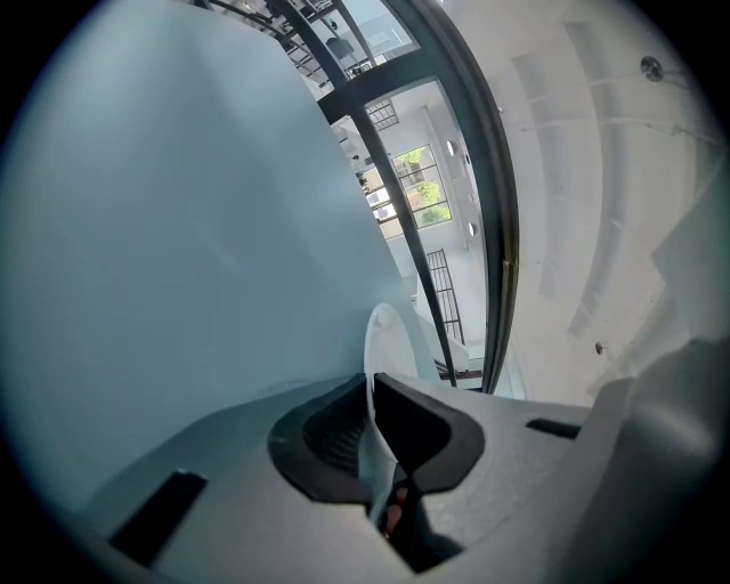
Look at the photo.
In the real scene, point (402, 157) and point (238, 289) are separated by 7.419 meters, point to point.
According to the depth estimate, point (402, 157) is 5.428 meters from the camera.
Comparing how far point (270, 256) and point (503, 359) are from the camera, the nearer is point (270, 256).
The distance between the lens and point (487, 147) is 0.213 meters.
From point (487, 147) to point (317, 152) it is 0.295 meters.
